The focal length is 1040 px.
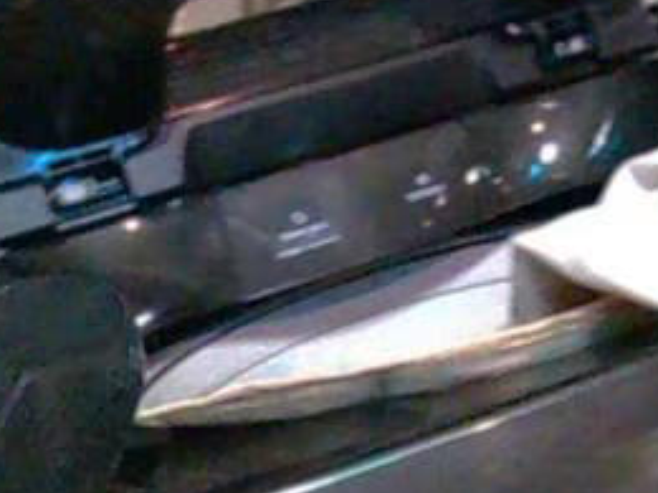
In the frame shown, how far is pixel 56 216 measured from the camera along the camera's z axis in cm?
66.0

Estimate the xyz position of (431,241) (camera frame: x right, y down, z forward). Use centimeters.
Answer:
(7.7, -0.3, 75.4)

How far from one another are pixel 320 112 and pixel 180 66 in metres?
0.098

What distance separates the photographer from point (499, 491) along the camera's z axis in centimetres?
28.6

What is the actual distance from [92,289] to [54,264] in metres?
0.594

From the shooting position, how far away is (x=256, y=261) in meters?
0.715

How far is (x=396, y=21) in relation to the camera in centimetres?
71.2

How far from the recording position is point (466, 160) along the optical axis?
74.9 cm

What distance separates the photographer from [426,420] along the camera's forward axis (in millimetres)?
300

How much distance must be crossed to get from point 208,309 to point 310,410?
0.345m

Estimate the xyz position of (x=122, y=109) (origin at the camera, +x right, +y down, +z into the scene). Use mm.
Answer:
(-128, -85, 653)

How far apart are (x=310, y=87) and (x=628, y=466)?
0.455m

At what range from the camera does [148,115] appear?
2.170ft

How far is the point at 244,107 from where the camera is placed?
0.686m

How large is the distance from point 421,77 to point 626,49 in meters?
0.162

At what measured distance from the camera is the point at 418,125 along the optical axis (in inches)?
28.93

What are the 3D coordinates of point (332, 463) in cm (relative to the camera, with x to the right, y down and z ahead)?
(0.2, 6.1, 28.6)
